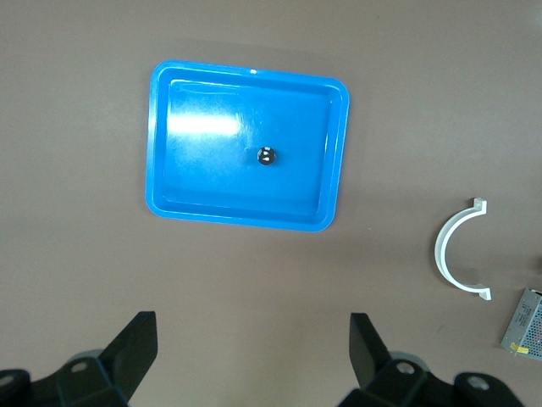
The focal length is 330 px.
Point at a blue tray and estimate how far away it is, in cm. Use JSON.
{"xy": [247, 142], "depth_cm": 58.6}
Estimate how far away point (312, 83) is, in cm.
54.5
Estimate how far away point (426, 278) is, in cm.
64.0
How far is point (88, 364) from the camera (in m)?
0.107
